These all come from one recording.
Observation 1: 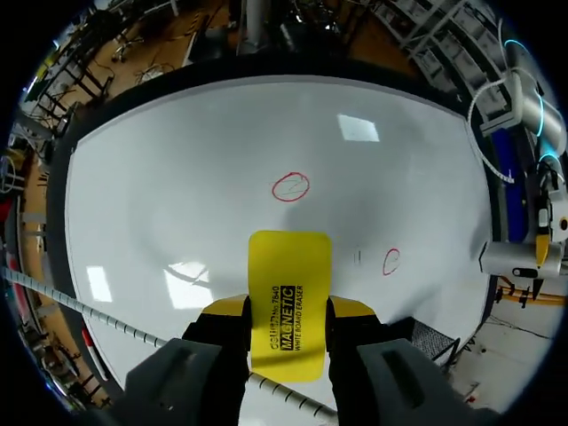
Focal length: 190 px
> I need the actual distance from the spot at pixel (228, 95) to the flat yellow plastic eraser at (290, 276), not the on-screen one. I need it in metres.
approximately 0.22 m
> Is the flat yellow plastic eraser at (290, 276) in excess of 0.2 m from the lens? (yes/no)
no
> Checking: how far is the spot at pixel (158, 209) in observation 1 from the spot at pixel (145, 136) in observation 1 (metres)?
approximately 0.10 m
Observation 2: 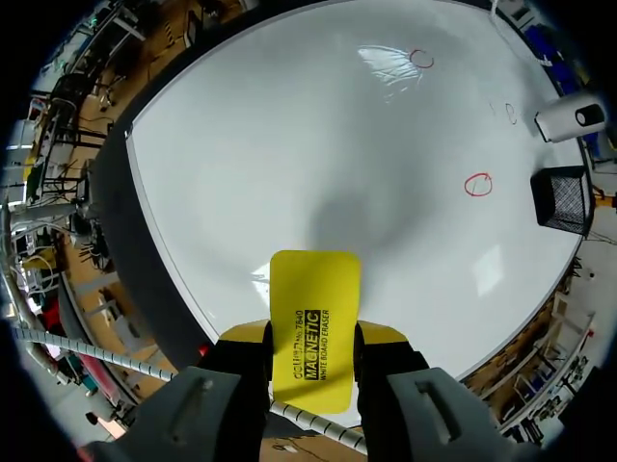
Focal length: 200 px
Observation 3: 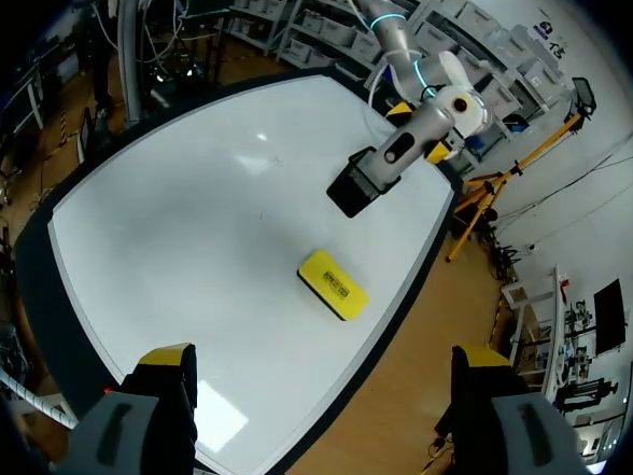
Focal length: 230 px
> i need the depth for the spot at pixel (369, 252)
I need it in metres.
approximately 0.40 m
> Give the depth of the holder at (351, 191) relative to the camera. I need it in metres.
approximately 0.37 m
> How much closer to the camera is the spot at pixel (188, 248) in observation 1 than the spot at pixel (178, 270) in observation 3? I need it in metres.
0.10 m
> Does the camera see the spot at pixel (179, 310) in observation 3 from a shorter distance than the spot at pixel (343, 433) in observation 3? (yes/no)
yes
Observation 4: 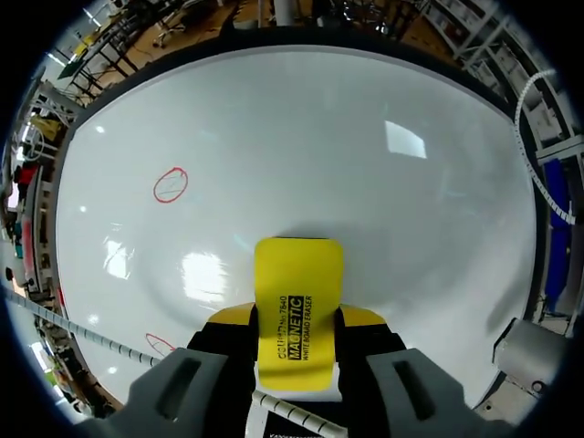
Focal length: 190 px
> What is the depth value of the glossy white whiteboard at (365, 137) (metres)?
approximately 0.13 m
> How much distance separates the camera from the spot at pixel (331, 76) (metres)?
approximately 0.13 m
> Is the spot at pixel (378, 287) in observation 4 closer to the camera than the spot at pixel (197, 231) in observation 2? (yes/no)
yes
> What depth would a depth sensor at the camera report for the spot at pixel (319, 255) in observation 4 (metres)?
approximately 0.10 m
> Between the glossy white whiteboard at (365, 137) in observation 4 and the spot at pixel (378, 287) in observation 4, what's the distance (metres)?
approximately 0.11 m
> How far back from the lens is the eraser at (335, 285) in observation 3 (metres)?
approximately 0.32 m
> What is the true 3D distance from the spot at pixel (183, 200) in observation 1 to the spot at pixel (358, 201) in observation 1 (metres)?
approximately 0.19 m
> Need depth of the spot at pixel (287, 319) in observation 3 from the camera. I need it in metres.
approximately 0.30 m
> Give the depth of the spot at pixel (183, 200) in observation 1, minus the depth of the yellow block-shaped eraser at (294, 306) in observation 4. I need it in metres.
0.08 m
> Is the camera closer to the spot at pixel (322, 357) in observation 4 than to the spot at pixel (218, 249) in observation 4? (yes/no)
yes
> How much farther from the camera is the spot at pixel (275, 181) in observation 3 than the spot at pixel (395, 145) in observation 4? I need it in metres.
0.26 m
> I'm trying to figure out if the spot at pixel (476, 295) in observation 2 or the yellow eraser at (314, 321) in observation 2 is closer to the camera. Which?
the yellow eraser at (314, 321) in observation 2
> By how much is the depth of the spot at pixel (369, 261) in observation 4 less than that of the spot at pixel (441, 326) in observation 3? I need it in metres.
1.22 m
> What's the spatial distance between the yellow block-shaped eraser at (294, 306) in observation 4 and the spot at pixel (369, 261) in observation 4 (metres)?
approximately 0.06 m
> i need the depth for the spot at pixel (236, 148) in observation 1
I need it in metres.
approximately 0.19 m
